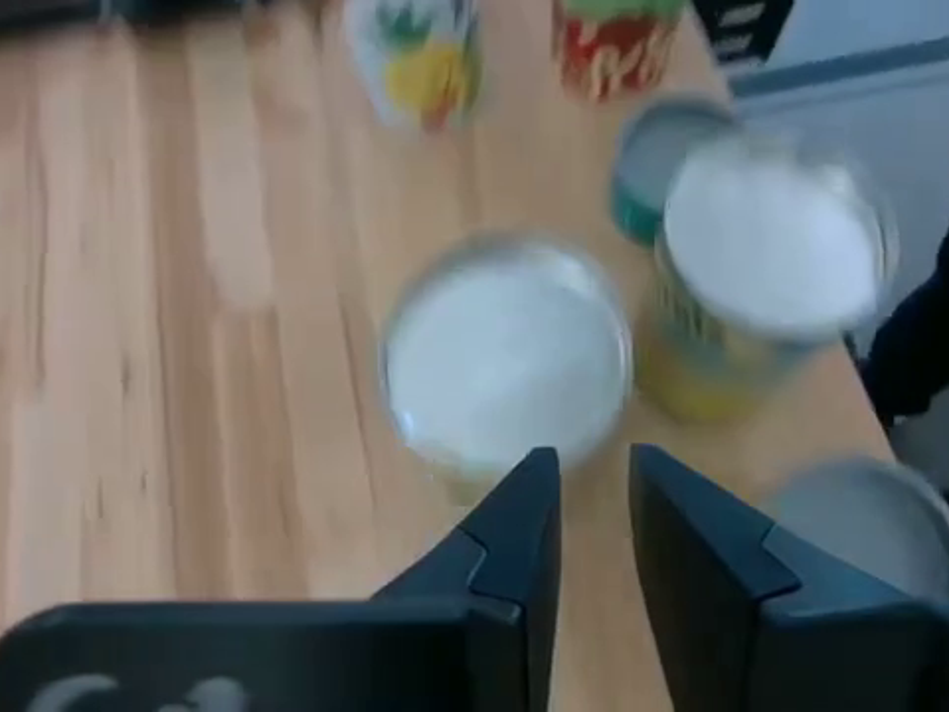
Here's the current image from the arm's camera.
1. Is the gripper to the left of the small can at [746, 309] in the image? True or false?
true
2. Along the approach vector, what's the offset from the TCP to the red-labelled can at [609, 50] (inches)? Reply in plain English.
The red-labelled can at [609, 50] lies ahead of the gripper tips, along the gripper axis, by 9.0 in.
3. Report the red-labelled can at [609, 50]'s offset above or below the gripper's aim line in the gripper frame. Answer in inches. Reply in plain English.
For the arm to point straight at the red-labelled can at [609, 50], its up/down shift in the end effector's frame is 3.6 in up.
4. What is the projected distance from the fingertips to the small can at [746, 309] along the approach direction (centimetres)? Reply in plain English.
The forward offset of the small can at [746, 309] from the gripper's fingertips along the gripper's pointing direction is 7.5 cm.
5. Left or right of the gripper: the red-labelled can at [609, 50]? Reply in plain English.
To center on the red-labelled can at [609, 50], the arm must translate right.
